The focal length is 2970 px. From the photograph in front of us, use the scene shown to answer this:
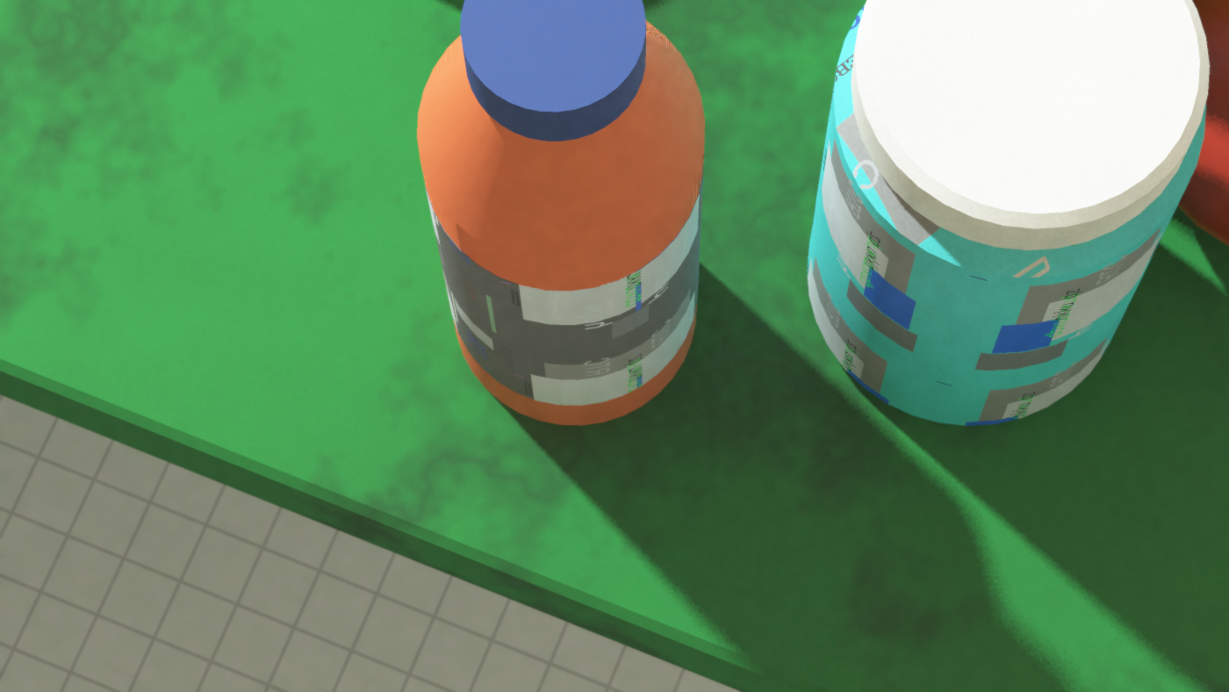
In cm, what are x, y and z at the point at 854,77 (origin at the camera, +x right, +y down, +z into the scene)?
(4.1, -4.6, 51.1)

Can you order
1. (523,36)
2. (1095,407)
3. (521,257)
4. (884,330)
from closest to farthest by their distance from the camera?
(523,36) → (521,257) → (884,330) → (1095,407)

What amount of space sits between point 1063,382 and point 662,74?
130 millimetres

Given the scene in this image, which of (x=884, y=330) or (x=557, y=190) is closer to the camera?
(x=557, y=190)

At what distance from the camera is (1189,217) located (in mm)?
602

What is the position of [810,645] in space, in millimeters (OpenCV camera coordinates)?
(40, 60, 598)

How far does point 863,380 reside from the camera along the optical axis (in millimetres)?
604

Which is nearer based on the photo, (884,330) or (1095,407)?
(884,330)

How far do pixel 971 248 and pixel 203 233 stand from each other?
7.32 inches

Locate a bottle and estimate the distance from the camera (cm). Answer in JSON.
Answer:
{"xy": [566, 202], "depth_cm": 50.2}

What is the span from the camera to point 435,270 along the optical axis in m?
0.62

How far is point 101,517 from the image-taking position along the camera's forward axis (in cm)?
149.5

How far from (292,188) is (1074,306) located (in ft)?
0.59

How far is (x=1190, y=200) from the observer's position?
590 millimetres

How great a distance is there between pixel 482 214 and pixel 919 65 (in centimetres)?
7.9

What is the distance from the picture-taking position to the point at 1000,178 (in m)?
0.50

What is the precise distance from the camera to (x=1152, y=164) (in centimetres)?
50.0

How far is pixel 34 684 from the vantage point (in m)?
1.47
